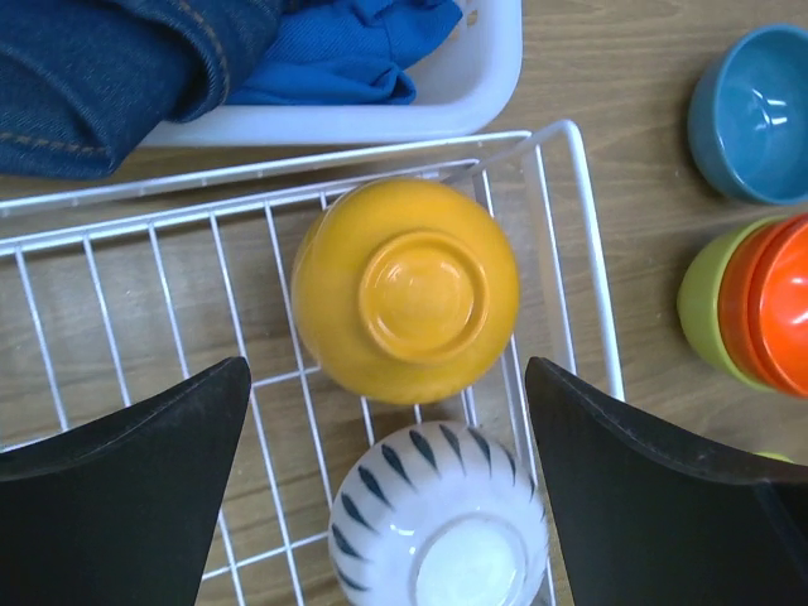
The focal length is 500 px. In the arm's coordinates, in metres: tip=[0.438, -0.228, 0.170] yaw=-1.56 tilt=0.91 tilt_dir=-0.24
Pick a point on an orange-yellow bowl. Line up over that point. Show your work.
Orange-yellow bowl: at (405, 277)
Going straight down, the gripper lands at: (352, 355)
Gap right in the picture ~ 0.017 m
Gap up in the picture ~ 0.031 m
Picture right, in the arm's axes = (cos(yaw), sin(yaw)) = (cos(-1.56), sin(-1.56)) = (0.011, -1.000)
Picture up, in the arm's axes = (-sin(yaw), cos(yaw)) = (1.000, 0.011)
Move = gap right * picture right + gap up * picture up = 0.017 * (0.011, -1.000) + 0.031 * (1.000, 0.011) = (0.031, -0.017) m
New position = tip + move = (0.438, -0.228) + (0.031, -0.017) = (0.469, -0.245) m
Length of the move = sqrt(0.031**2 + (-0.017)**2) = 0.035 m
Lined up to begin with (within 0.02 m)? 0.035 >= 0.02, so no
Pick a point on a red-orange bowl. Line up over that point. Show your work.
Red-orange bowl: at (778, 291)
Going straight down, the gripper lands at: (352, 355)
Gap right in the picture ~ 0.243 m
Gap up in the picture ~ 0.026 m
Picture right, in the arm's axes = (cos(yaw), sin(yaw)) = (cos(-1.56), sin(-1.56)) = (0.011, -1.000)
Picture up, in the arm's axes = (-sin(yaw), cos(yaw)) = (1.000, 0.011)
Move = gap right * picture right + gap up * picture up = 0.243 * (0.011, -1.000) + 0.026 * (1.000, 0.011) = (0.029, -0.243) m
New position = tip + move = (0.438, -0.228) + (0.029, -0.243) = (0.467, -0.471) m
Length of the move = sqrt(0.029**2 + (-0.243)**2) = 0.245 m
Lined up to begin with (within 0.02 m)? 0.245 >= 0.02, so no
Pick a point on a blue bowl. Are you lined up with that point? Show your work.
Blue bowl: at (748, 120)
Going straight down, the gripper lands at: (352, 355)
Gap right in the picture ~ 0.303 m
Gap up in the picture ~ 0.152 m
Picture right, in the arm's axes = (cos(yaw), sin(yaw)) = (cos(-1.56), sin(-1.56)) = (0.011, -1.000)
Picture up, in the arm's axes = (-sin(yaw), cos(yaw)) = (1.000, 0.011)
Move = gap right * picture right + gap up * picture up = 0.303 * (0.011, -1.000) + 0.152 * (1.000, 0.011) = (0.155, -0.301) m
New position = tip + move = (0.438, -0.228) + (0.155, -0.301) = (0.593, -0.529) m
Length of the move = sqrt(0.155**2 + (-0.301)**2) = 0.339 m
Lined up (within 0.02 m)? 0.339 >= 0.02, so no
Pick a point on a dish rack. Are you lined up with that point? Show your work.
Dish rack: at (124, 303)
Going straight down, the gripper lands at: (352, 355)
Gap right in the picture ~ -0.104 m
Gap up in the picture ~ 0.022 m
Picture right, in the arm's axes = (cos(yaw), sin(yaw)) = (cos(-1.56), sin(-1.56)) = (0.011, -1.000)
Picture up, in the arm's axes = (-sin(yaw), cos(yaw)) = (1.000, 0.011)
Move = gap right * picture right + gap up * picture up = -0.104 * (0.011, -1.000) + 0.022 * (1.000, 0.011) = (0.021, 0.104) m
New position = tip + move = (0.438, -0.228) + (0.021, 0.104) = (0.459, -0.124) m
Length of the move = sqrt(0.021**2 + 0.104**2) = 0.106 m
Lined up (within 0.02 m)? 0.106 >= 0.02, so no
